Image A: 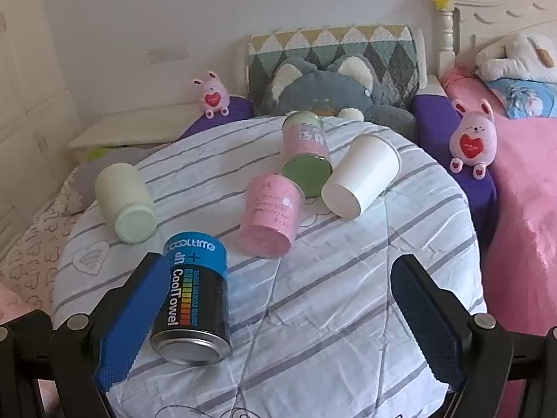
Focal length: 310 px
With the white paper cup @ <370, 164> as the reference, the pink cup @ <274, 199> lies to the left in the picture.
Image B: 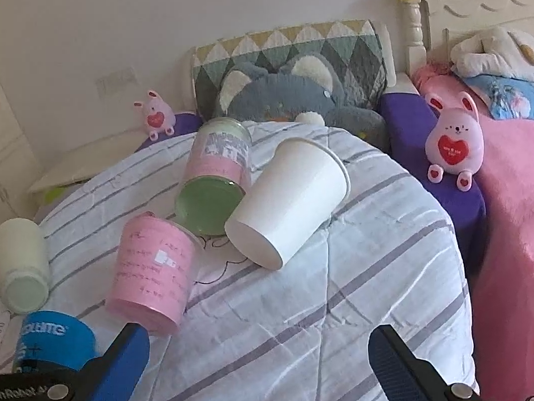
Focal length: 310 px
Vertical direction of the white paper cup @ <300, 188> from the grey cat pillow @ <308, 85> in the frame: down
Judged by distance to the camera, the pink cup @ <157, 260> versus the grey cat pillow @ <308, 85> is closer.
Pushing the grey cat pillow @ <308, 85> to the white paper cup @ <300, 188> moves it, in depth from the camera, closer
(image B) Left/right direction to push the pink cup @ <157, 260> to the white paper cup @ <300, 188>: right.
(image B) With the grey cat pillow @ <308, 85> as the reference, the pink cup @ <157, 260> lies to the left in the picture.
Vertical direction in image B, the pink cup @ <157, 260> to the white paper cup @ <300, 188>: up.
